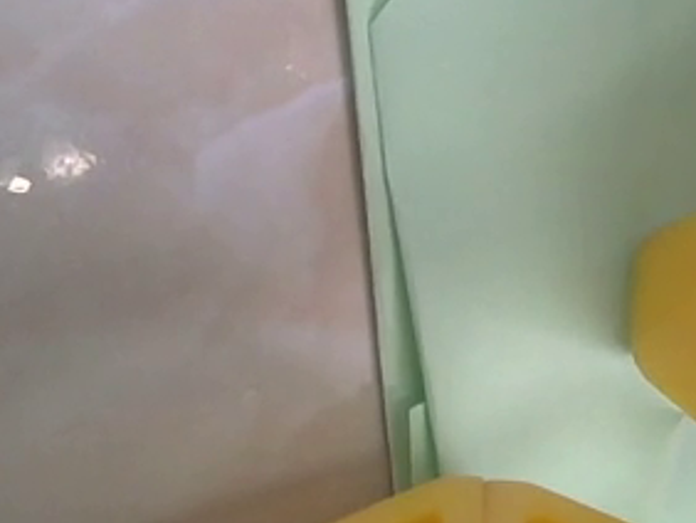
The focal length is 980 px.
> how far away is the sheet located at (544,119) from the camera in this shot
0.110 m
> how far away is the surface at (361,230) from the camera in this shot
0.097 m
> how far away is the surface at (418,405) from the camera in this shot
0.102 m
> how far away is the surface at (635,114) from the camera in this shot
0.120 m
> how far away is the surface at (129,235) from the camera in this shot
0.084 m
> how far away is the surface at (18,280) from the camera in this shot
0.080 m
